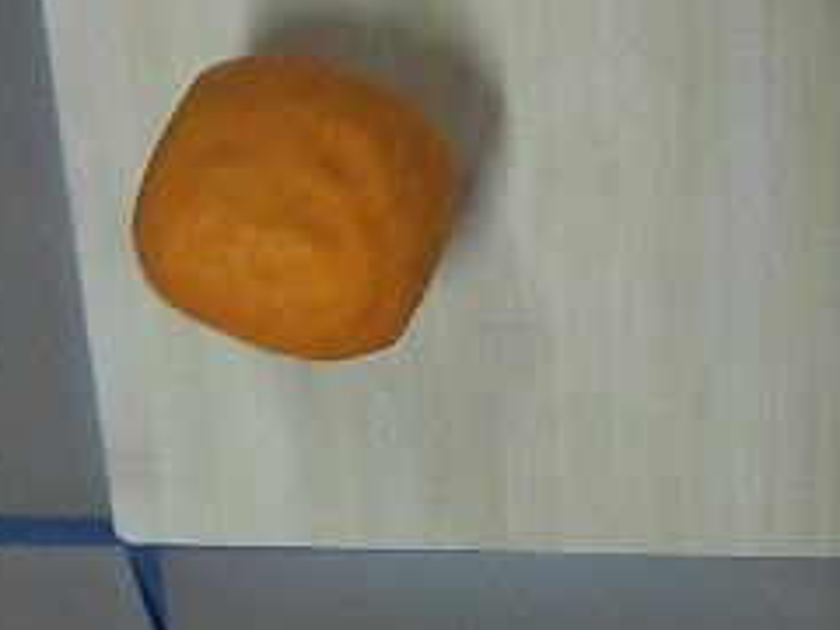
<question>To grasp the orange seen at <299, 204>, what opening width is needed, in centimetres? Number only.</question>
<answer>6.9</answer>
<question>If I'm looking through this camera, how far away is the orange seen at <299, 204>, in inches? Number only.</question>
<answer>14.2</answer>
